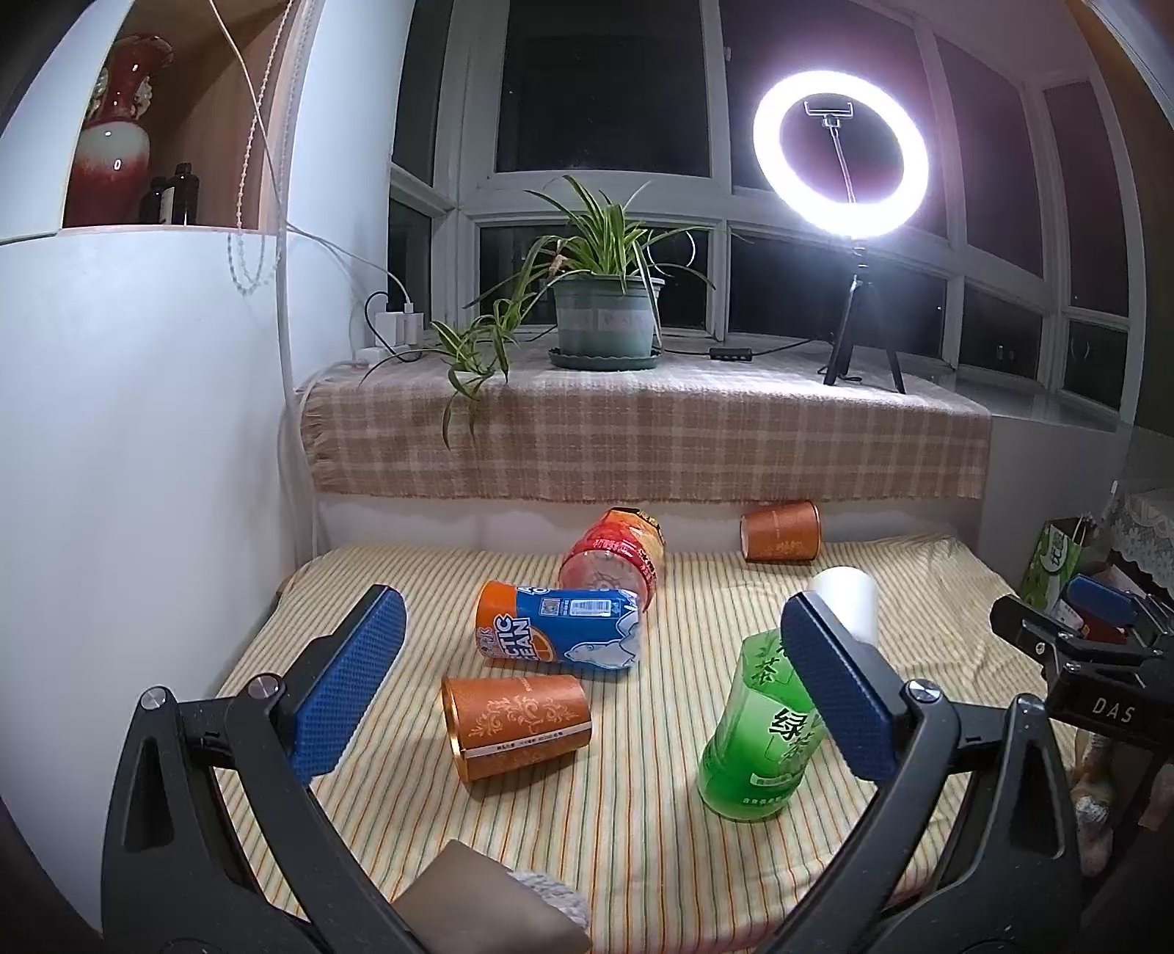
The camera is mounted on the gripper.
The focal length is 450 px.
**Which edge of the image, right or left, should be trimmed inward to remove the green bottle located at [756, 756] while keeping the orange cup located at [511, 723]?**
Right

**After swapping the positions of the orange cup and the green bottle located at [756, 756] in an editor, which side of the green bottle located at [756, 756] is the orange cup on, right or left?**
Right

